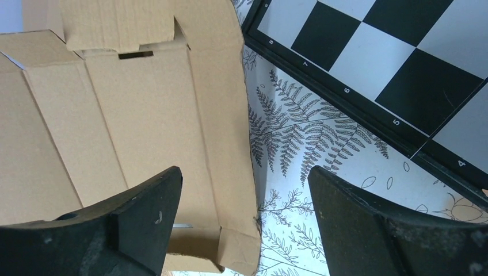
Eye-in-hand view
Looking at the image, does the box near (128,111) sit to the right of the end effector? (Y/N)

N

Which direction, left or right, aligns the end effector with the chessboard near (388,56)?

right

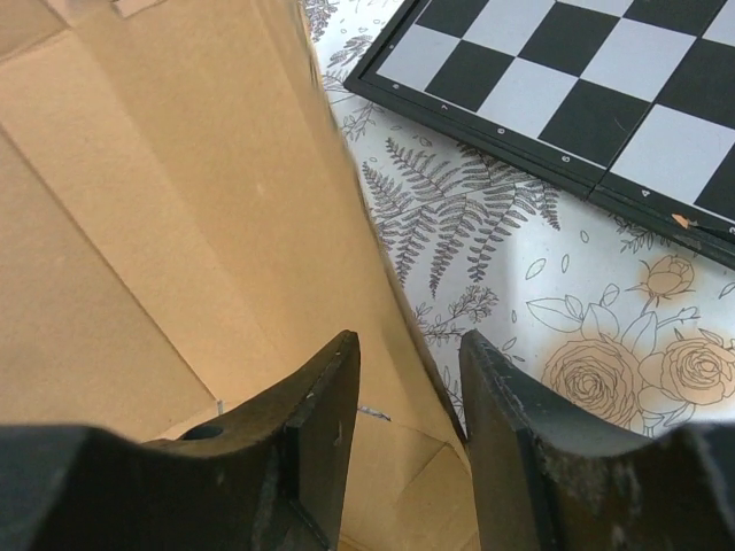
Looking at the image, does the chessboard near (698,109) sit to the right of the end effector? (Y/N)

Y

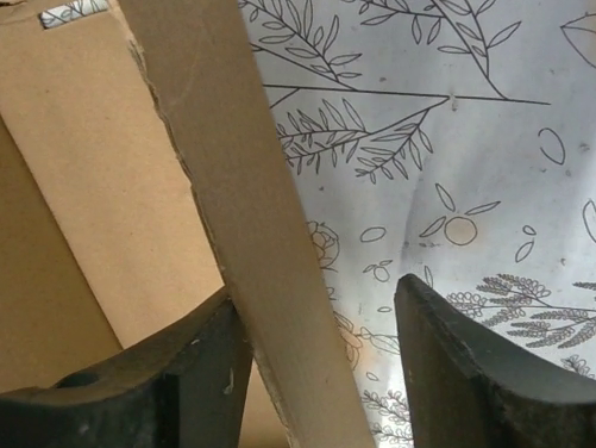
Looking at the image, does the box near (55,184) sit to the right of the end effector? (Y/N)

N

